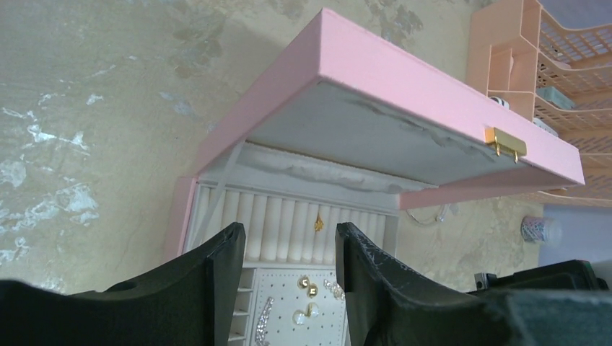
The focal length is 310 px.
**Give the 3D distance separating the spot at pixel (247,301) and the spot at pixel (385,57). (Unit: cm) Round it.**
Just about 23 cm.

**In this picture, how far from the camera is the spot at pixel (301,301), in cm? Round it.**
About 29 cm from the camera.

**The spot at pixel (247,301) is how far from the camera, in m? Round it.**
The spot at pixel (247,301) sits about 0.26 m away.

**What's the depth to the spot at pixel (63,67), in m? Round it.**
Roughly 0.26 m.

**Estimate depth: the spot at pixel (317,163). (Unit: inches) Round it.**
Its depth is about 10 in.

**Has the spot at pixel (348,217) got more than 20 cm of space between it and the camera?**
Yes.

